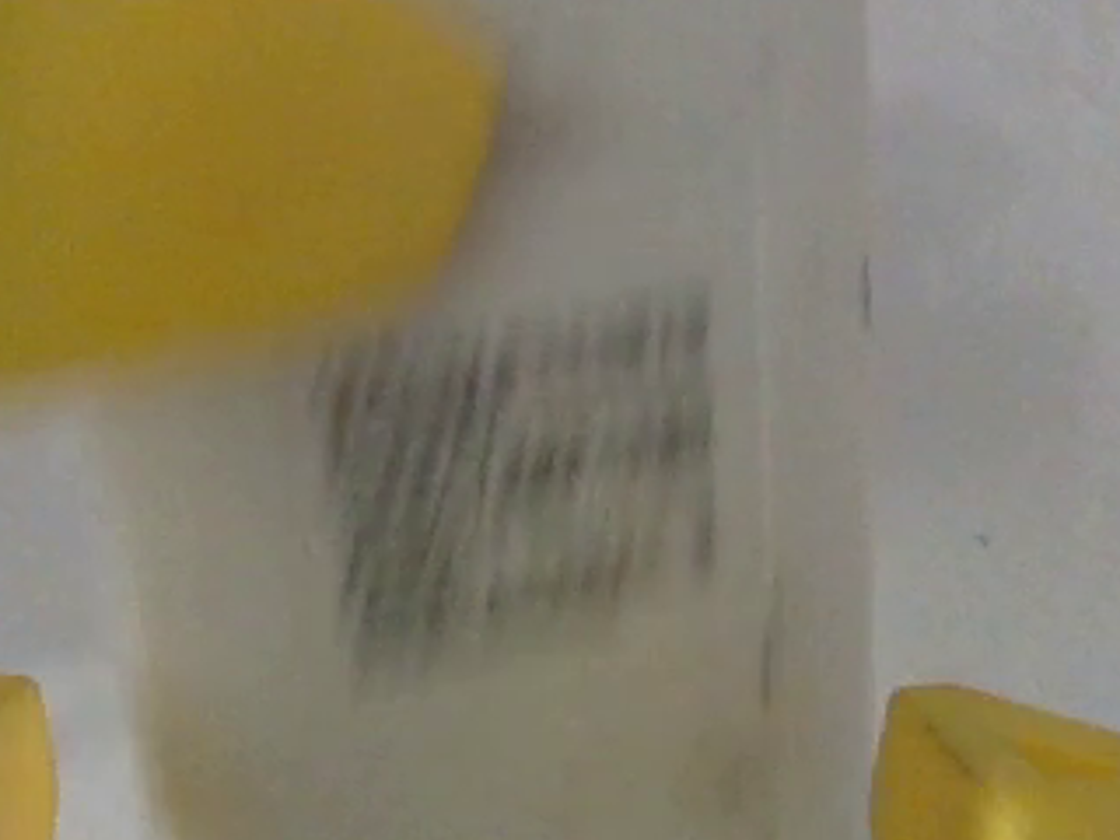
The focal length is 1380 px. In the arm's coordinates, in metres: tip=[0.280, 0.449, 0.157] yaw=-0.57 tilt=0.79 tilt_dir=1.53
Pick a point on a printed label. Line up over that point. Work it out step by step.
Printed label: at (516, 463)
Spot straight below the gripper: (464, 747)
Offset right in the image ~ 0.005 m
Offset up in the image ~ 0.020 m
Image right, in the arm's axes = (cos(yaw), sin(yaw)) = (cos(-0.57), sin(-0.57)) = (0.842, -0.540)
Image up, in the arm's axes = (-sin(yaw), cos(yaw)) = (0.540, 0.842)
Move = offset right * image right + offset up * image up = 0.005 * (0.842, -0.540) + 0.020 * (0.540, 0.842) = (0.015, 0.014) m
Goal = tip + move = (0.280, 0.449) + (0.015, 0.014) = (0.295, 0.463) m
Length of the move = sqrt(0.015**2 + 0.014**2) = 0.021 m
Lined up before moving (within 0.02 m)? 0.021 >= 0.02, so no
